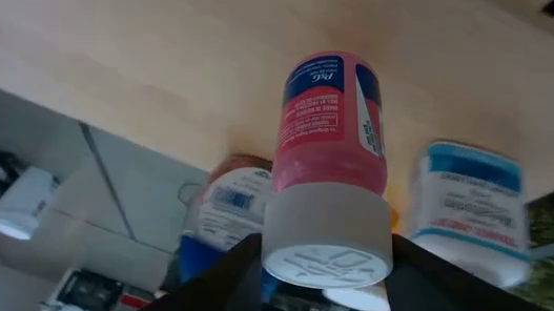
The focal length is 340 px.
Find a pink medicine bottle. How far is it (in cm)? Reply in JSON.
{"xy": [328, 245], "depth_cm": 8.3}
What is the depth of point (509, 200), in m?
0.15
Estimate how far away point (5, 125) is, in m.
2.50
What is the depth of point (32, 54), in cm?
20.0
